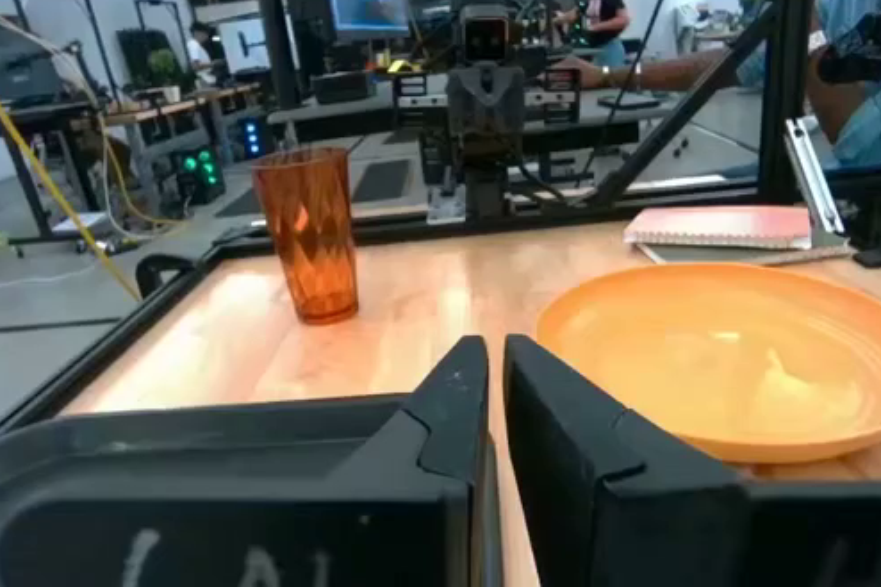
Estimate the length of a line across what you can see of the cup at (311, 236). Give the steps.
Physical size ~ 7.3 cm
Endpoints: (274, 239), (352, 233)
Size in the image = sqrt((352 - 274)**2 + (239 - 233)**2) = 78 px
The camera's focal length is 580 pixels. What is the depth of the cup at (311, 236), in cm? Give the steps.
Distance = focal length * physical size / size in the image = 580 * 7.3 / 78 = 54.3 cm
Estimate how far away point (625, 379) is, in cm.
42.7
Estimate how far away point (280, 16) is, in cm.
113.3
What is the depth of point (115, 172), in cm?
502.3
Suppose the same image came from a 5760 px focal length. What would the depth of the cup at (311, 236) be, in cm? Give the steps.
Distance = focal length * physical size / size in the image = 5760 * 7.3 / 78 = 539.1 cm
